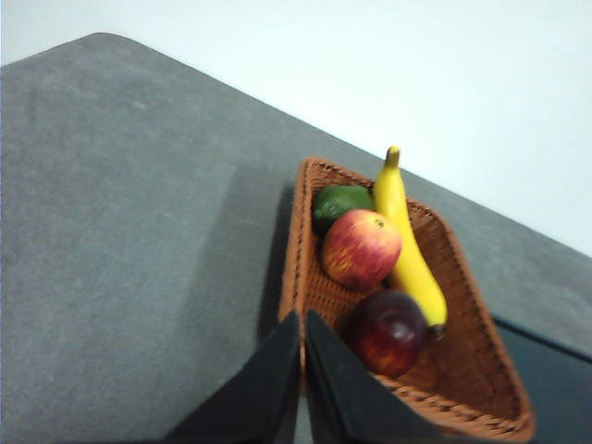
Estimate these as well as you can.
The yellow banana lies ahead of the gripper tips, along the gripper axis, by 28 centimeters.
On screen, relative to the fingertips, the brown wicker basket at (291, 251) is higher.
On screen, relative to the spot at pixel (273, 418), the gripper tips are higher.
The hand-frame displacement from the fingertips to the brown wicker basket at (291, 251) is 1 centimeter to the left, 6 centimeters down and 19 centimeters forward.
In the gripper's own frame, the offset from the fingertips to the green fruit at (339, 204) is 4 centimeters to the right, 6 centimeters down and 30 centimeters forward.
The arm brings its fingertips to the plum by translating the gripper 6 centimeters to the right, 11 centimeters down and 15 centimeters forward.
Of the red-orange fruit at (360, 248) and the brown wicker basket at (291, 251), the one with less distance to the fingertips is the brown wicker basket.
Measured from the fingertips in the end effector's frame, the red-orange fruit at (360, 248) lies 5 centimeters to the right, 8 centimeters down and 23 centimeters forward.
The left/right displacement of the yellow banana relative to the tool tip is 10 centimeters to the right.
